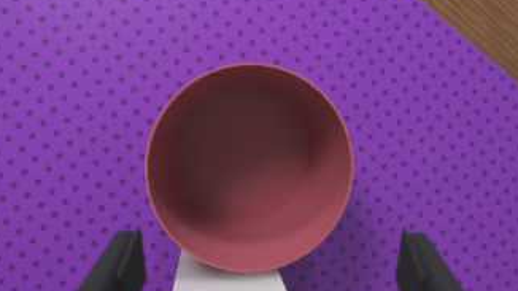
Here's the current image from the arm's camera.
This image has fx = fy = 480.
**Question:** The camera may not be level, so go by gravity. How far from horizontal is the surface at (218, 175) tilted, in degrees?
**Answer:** 0 deg

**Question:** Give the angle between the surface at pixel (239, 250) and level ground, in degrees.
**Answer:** 86 deg

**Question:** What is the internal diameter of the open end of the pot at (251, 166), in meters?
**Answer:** 0.110 m

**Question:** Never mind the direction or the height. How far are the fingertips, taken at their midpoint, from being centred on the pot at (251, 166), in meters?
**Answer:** 0.009 m

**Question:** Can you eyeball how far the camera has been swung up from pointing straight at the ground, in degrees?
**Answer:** 7 deg

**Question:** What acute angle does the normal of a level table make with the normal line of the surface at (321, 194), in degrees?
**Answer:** 85 deg

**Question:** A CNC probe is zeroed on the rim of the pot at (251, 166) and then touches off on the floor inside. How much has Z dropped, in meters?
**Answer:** 0.082 m

